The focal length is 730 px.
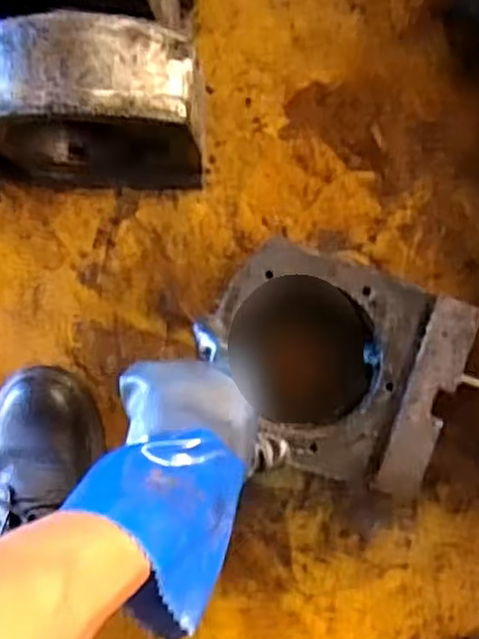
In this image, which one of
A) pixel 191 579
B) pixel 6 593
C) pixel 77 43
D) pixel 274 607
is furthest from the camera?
pixel 274 607

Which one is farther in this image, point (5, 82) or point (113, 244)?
point (113, 244)

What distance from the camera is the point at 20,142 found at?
0.56 meters

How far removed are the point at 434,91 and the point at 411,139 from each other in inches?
1.68

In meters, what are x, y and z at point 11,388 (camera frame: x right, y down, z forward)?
(-0.200, 0.061, 0.627)

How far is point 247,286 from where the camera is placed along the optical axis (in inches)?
22.96

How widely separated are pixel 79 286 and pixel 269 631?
0.36 meters

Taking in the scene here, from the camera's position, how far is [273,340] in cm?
62.7

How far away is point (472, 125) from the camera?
0.65m

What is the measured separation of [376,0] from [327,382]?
1.076 feet

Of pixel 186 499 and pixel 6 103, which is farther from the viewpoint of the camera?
pixel 6 103

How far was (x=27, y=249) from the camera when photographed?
67.4 cm

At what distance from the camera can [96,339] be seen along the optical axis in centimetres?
66.5

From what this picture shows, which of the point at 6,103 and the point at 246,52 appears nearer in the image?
the point at 6,103

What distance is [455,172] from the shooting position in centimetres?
65.4

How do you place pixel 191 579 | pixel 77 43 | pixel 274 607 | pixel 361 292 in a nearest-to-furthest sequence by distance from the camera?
1. pixel 191 579
2. pixel 77 43
3. pixel 361 292
4. pixel 274 607

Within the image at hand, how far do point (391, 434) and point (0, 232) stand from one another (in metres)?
0.40

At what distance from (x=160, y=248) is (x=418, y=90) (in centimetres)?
25.8

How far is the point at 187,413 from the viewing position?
495mm

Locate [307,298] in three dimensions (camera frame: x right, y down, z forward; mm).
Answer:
(56, -16, 622)

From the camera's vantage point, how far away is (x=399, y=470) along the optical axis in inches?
22.01

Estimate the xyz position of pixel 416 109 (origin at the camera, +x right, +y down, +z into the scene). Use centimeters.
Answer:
(15.0, -17.6, 65.8)

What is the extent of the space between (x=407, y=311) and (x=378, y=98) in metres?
0.20
